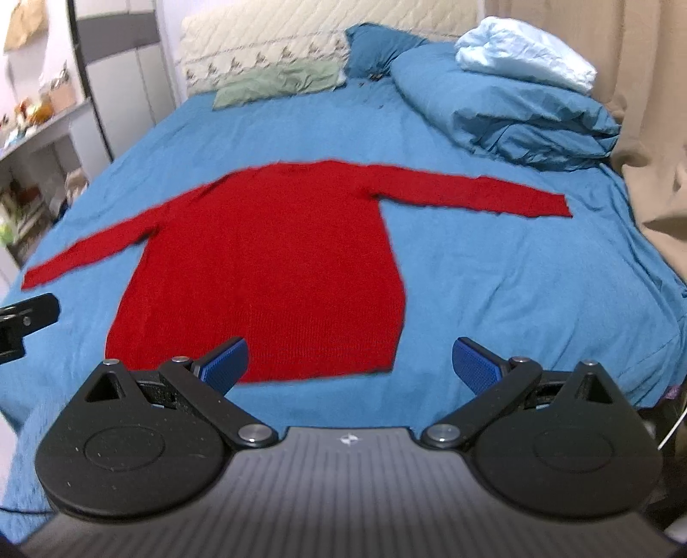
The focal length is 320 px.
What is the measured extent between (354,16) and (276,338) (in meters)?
1.82

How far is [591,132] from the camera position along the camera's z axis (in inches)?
24.10

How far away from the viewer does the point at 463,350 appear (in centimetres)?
11.0

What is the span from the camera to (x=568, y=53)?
0.53m

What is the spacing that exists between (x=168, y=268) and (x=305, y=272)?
193mm

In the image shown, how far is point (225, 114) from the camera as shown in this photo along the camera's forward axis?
1.17 metres

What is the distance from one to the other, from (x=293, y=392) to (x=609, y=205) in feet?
2.41

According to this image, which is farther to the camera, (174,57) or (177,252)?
(174,57)

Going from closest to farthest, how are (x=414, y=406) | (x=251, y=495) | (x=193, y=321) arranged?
(x=251, y=495)
(x=414, y=406)
(x=193, y=321)

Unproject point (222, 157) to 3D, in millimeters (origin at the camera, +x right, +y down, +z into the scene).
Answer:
(-356, -317, 809)

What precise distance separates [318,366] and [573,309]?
30.6 cm

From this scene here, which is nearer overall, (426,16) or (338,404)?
(338,404)

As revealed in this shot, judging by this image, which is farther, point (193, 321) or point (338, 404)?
point (193, 321)

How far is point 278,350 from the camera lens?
0.952 ft

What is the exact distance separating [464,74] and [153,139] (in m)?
1.14

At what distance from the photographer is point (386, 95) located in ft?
3.76

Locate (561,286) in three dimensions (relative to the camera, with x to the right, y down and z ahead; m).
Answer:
(0.272, 0.021, 0.344)

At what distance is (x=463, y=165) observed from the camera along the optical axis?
65.0cm

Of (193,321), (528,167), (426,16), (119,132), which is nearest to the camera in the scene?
(193,321)

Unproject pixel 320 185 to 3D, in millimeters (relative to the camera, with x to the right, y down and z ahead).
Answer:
(-49, -147, 534)

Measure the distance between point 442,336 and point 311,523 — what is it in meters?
0.28

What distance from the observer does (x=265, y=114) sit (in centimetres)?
107.7

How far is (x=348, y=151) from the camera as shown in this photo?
0.76m
